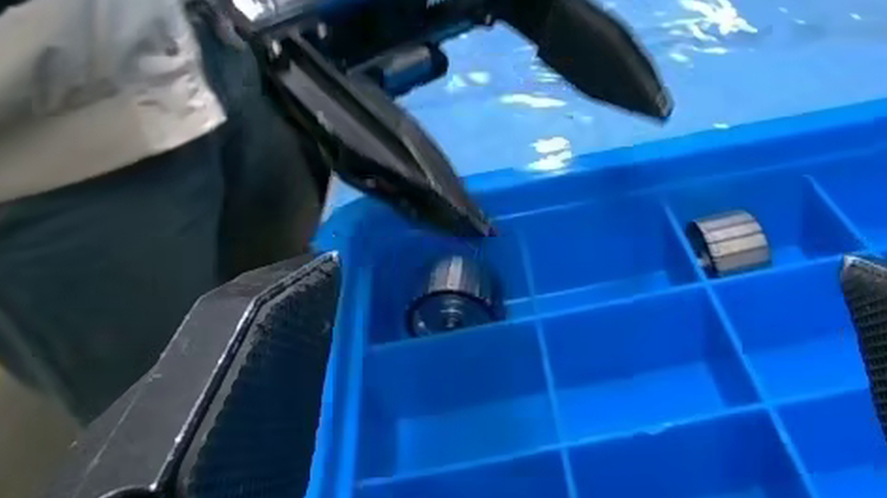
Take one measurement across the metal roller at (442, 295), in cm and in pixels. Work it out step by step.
True span ≈ 2.9 cm
Edges: (413, 301), (496, 284)
Apparent span = √((496 − 413)² + (301 − 284)²) = 85 px
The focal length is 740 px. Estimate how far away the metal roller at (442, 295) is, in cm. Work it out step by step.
Depth = focal length × true span ÷ apparent span = 740 × 2.9 ÷ 85 = 25.2 cm
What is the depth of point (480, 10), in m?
0.243
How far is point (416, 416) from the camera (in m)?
0.232
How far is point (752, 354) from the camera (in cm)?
23.3
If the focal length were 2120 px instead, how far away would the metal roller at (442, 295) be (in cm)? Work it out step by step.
Depth = focal length × true span ÷ apparent span = 2120 × 2.9 ÷ 85 = 72.3 cm
